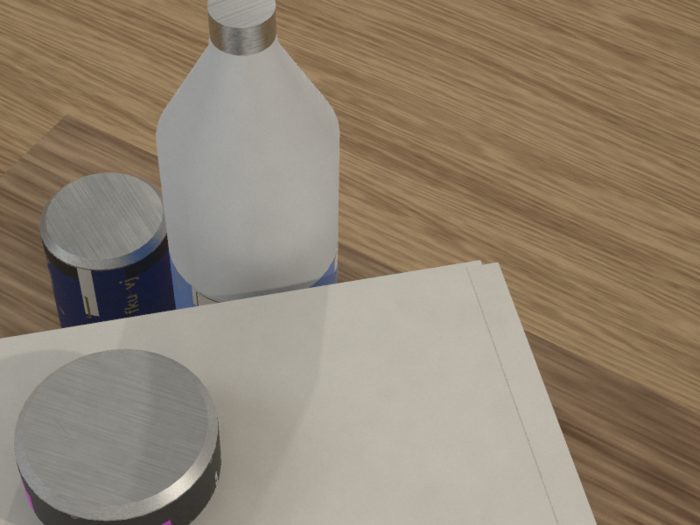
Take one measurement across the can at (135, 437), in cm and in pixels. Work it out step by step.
Actual size: about 8.5 cm
Endpoints: (14, 437), (219, 437)
Size in pixels = 219 - 14 = 205 px
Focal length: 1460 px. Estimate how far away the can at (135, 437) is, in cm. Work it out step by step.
Distance = focal length * actual size / size in pixels = 1460 * 8.5 / 205 = 60.5 cm
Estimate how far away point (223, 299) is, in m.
0.729
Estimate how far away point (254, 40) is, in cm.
63.5
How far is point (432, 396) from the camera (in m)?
0.662
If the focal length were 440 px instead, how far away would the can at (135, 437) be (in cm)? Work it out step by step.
Distance = focal length * actual size / size in pixels = 440 * 8.5 / 205 = 18.2 cm
